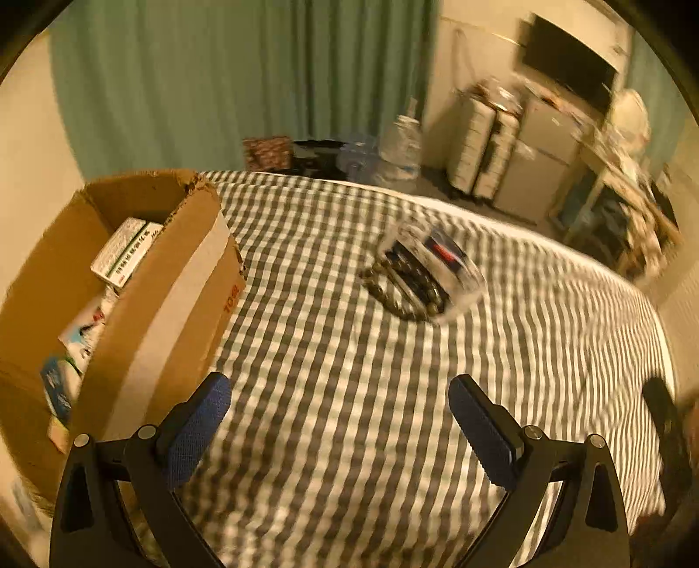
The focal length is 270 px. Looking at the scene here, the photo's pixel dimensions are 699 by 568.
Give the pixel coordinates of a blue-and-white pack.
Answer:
(59, 386)

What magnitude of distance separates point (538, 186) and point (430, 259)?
149.5 centimetres

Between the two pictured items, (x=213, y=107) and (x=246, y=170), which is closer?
(x=213, y=107)

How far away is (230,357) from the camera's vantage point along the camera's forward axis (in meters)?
0.22

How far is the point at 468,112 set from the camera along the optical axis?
3.450 ft

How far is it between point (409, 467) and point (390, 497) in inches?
1.16

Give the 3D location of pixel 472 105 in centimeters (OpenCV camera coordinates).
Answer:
(68.1, -98.5, 97.9)

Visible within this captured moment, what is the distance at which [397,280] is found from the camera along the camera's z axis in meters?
0.27

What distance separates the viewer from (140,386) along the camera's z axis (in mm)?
119

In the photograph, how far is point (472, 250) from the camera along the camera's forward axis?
0.951 ft

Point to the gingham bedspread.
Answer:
[349,371]

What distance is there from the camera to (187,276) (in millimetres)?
156

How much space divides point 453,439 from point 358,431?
3.16 inches

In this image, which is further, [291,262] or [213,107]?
[213,107]

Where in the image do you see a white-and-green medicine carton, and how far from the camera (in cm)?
(124,251), 16.9 cm

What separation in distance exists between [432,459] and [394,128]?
54.30 inches

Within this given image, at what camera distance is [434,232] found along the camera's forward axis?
9.64 inches

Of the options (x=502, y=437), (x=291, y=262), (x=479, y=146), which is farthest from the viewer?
(x=479, y=146)

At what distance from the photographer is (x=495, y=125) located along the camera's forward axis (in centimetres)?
98.0

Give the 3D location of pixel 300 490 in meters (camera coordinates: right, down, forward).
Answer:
(-0.030, 0.144, 0.162)
